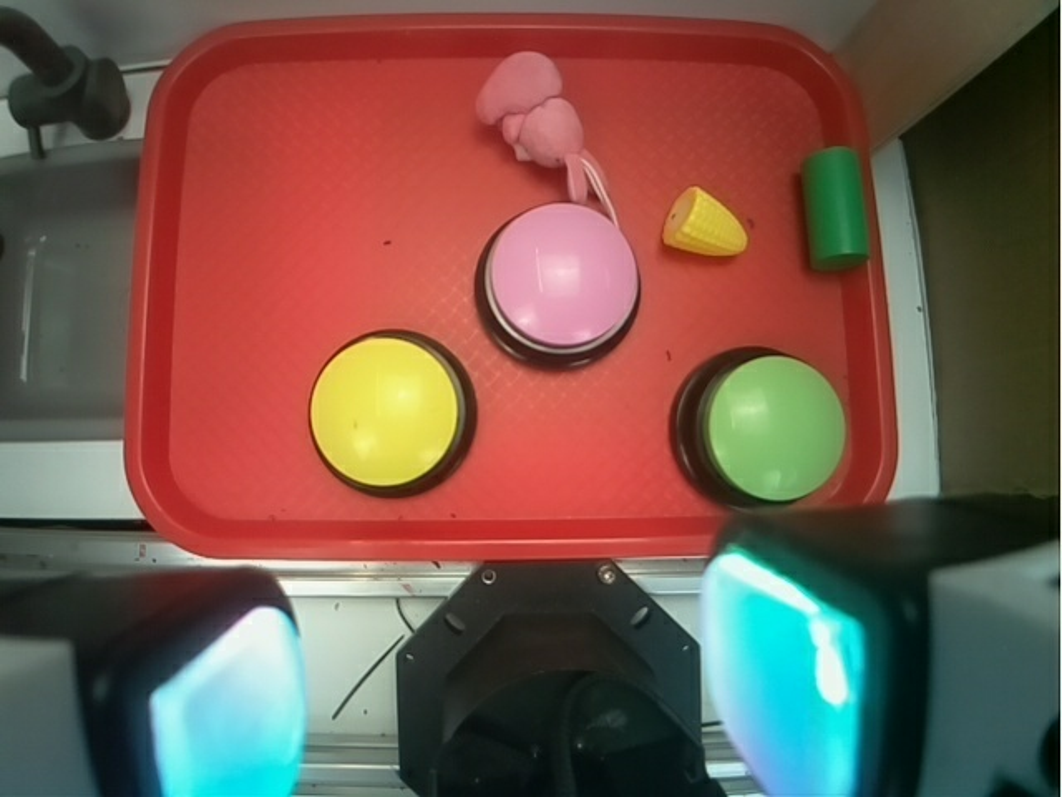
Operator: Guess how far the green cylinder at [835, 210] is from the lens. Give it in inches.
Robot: Approx. 10.9in
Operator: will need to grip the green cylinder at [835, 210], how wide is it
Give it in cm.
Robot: Approx. 3.0cm
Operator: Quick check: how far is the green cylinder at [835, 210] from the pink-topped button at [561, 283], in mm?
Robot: Approx. 155mm
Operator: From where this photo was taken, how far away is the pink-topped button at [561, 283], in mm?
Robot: Approx. 258mm
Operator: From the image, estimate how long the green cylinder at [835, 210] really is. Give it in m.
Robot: Approx. 0.065m
